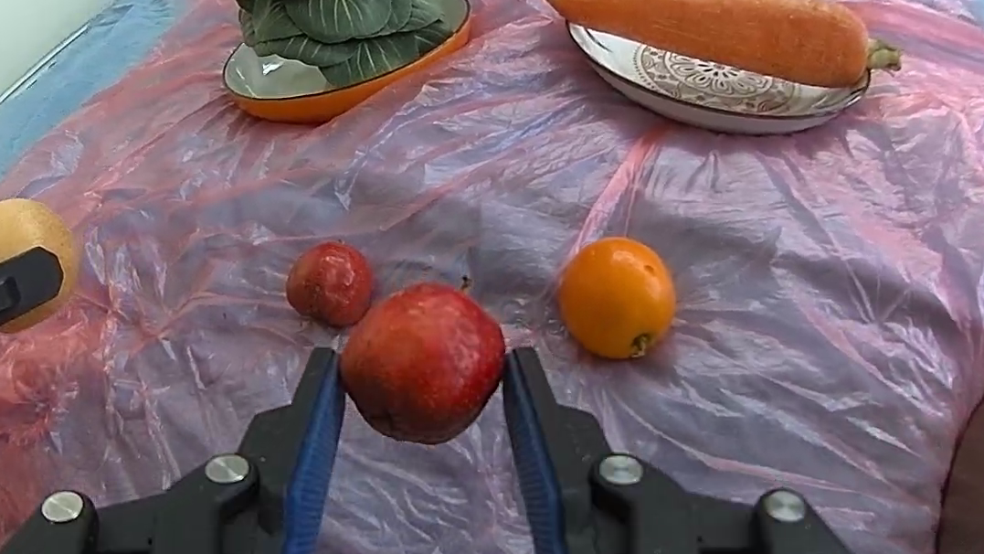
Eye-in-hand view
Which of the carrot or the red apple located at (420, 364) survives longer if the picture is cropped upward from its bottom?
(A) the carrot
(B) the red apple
A
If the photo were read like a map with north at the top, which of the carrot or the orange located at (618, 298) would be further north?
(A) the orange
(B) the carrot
B
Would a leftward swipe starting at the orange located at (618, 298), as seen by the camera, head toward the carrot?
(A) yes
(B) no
B
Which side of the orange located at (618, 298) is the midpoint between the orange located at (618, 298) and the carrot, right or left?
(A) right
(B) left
A
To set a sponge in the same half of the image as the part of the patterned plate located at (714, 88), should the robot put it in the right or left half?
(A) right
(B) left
A
